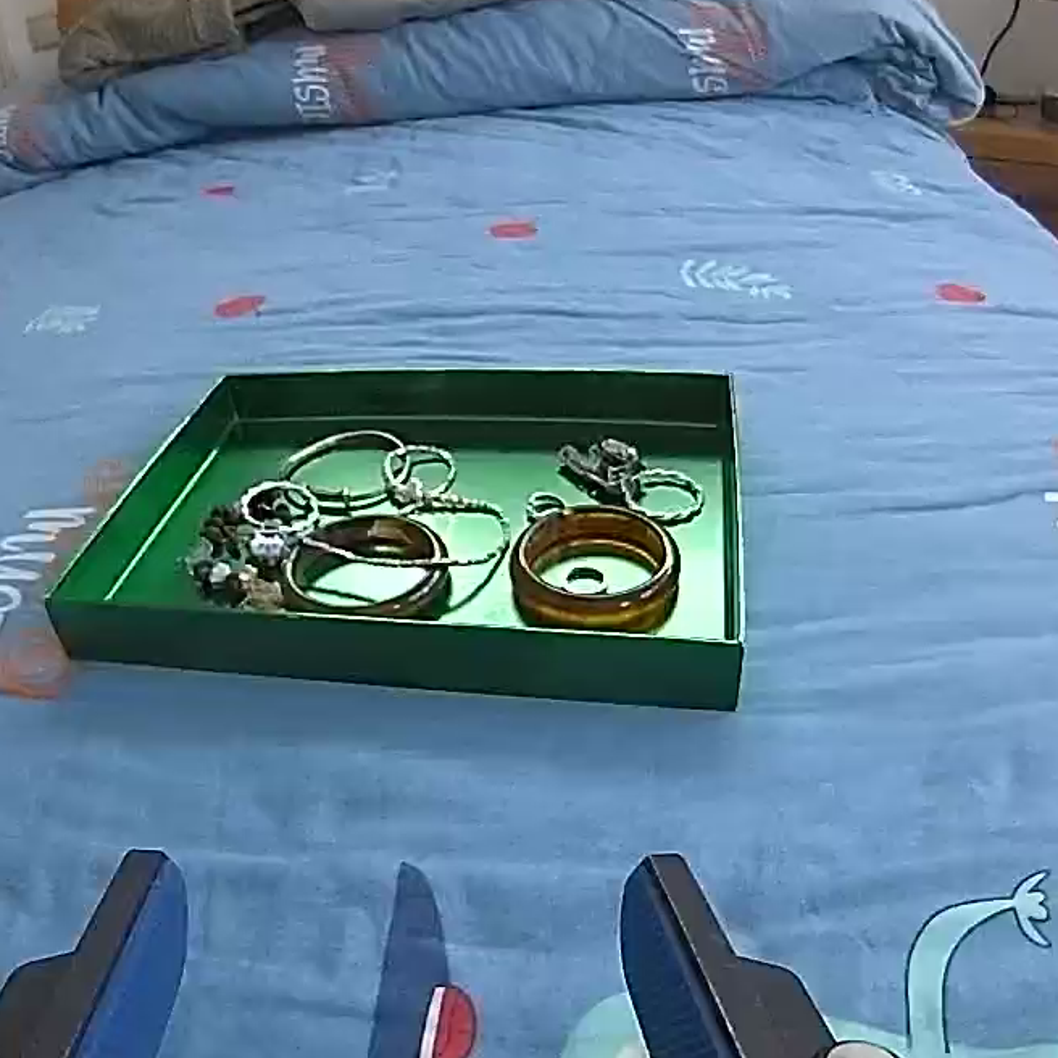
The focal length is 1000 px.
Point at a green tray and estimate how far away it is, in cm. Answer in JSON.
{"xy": [383, 666], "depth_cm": 39.6}
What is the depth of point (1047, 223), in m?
1.264
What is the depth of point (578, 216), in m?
0.846
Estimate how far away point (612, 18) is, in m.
1.163
